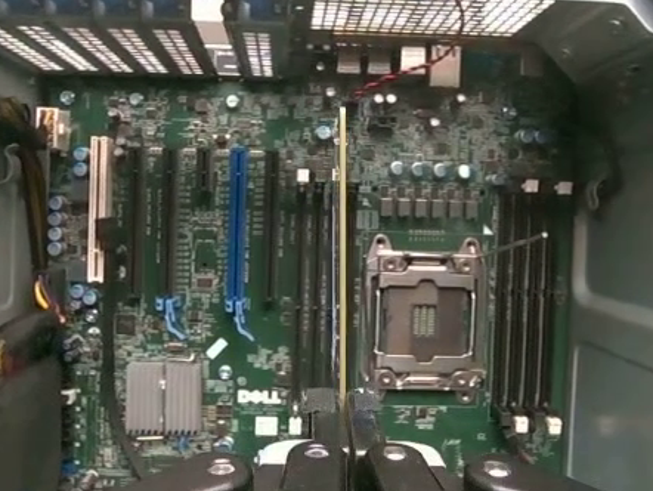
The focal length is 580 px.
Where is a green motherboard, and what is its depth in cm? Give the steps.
Position in the image: (223, 197)
Opposite edges: (67, 292), (569, 256)
Apparent span = √((569 - 67)² + (292 - 256)²) = 503 px
Real span ≈ 30.9 cm
Depth = focal length × real span / apparent span = 580 × 30.9 / 503 = 35.6 cm
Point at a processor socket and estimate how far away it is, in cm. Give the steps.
Position in the image: (424, 303)
Opposite edges: (423, 390), (425, 254)
Apparent span = √((425 - 423)² + (390 - 254)²) = 136 px
Real span ≈ 8.3 cm
Depth = focal length × real span / apparent span = 580 × 8.3 / 136 = 35.4 cm
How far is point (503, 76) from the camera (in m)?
0.358
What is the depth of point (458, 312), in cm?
35.8
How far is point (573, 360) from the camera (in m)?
0.356
